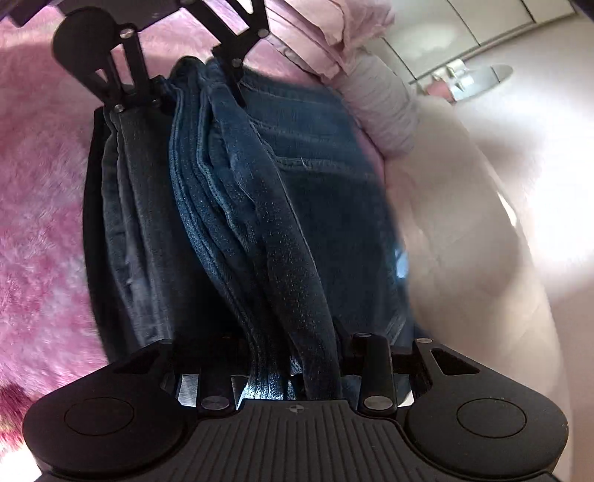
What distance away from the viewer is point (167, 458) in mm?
36

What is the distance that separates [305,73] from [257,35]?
0.450m

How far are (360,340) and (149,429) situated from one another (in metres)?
0.078

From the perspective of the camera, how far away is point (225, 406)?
0.178ft

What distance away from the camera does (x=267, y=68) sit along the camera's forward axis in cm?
48.4

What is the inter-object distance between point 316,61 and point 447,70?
4.536 feet

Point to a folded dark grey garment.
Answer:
(126, 222)

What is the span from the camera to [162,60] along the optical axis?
29.4 centimetres

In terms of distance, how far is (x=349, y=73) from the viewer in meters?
0.553

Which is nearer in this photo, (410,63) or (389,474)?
(389,474)

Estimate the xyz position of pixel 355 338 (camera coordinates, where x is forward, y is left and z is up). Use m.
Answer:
(0.098, -0.026, -0.032)

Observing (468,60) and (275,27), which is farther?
(468,60)

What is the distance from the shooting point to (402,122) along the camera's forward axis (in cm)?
61.4

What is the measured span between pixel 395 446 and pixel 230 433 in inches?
1.29

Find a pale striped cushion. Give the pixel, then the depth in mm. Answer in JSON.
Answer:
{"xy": [382, 104], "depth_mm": 603}

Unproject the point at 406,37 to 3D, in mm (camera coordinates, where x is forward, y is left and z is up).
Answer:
(1208, -771, 1412)

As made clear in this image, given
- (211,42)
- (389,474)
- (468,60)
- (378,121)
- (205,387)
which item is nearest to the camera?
(389,474)

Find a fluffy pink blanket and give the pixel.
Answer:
(40, 185)

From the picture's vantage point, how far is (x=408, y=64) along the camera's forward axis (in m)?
1.352

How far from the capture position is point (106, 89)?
0.163m
